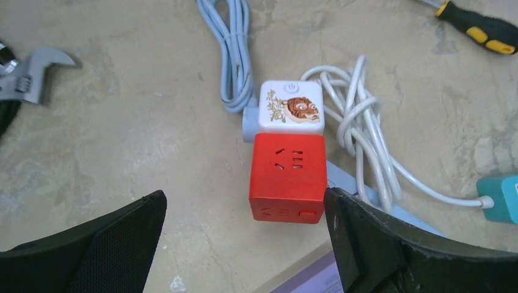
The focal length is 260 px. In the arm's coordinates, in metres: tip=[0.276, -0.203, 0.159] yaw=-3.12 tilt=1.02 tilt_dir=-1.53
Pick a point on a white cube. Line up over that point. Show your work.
White cube: at (290, 99)
Spot straight below the gripper: (252, 193)
Offset right in the picture ≈ 0.032 m
Offset up in the picture ≈ 0.081 m
Picture right, in the arm's axes = (cos(yaw), sin(yaw)) = (cos(-3.12), sin(-3.12)) = (-1.000, -0.022)
Picture up, in the arm's axes = (-sin(yaw), cos(yaw)) = (0.022, -1.000)
Move = offset right × picture right + offset up × picture up = 0.032 × (-1.000, -0.022) + 0.081 × (0.022, -1.000) = (-0.030, -0.082) m
New position = tip + move = (0.276, -0.203) + (-0.030, -0.082) = (0.246, -0.285) m
Distance to move = √((-0.030)² + (-0.082)²) = 0.087 m
Lined up before the move (within 0.02 m)? 0.087 ≥ 0.02, so no
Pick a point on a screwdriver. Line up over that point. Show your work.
Screwdriver: at (492, 32)
Spot straight below the gripper: (252, 193)
Offset right in the picture ≈ 0.268 m
Offset up in the picture ≈ 0.183 m
Picture right, in the arm's axes = (cos(yaw), sin(yaw)) = (cos(-3.12), sin(-3.12)) = (-1.000, -0.022)
Picture up, in the arm's axes = (-sin(yaw), cos(yaw)) = (0.022, -1.000)
Move = offset right × picture right + offset up × picture up = 0.268 × (-1.000, -0.022) + 0.183 × (0.022, -1.000) = (-0.264, -0.189) m
New position = tip + move = (0.276, -0.203) + (-0.264, -0.189) = (0.012, -0.392) m
Distance to move = √((-0.264)² + (-0.189)²) = 0.325 m
Lined up before the move (within 0.02 m)? 0.325 ≥ 0.02, so no
